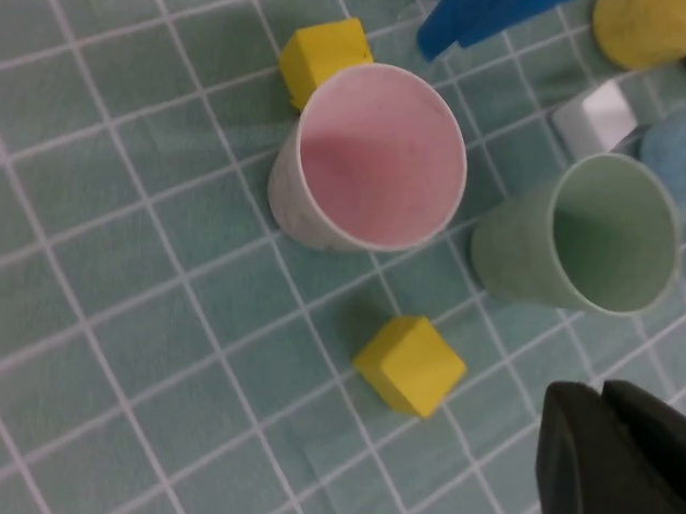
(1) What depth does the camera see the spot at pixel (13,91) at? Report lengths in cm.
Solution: 33.0
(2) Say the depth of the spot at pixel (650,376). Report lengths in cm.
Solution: 42.8
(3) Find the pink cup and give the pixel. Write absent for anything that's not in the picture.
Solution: (370,160)
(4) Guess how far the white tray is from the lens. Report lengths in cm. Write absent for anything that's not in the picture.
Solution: absent
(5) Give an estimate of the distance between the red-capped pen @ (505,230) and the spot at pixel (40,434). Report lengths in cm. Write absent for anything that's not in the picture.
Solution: absent
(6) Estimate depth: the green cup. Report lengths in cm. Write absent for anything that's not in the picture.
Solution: 37.1
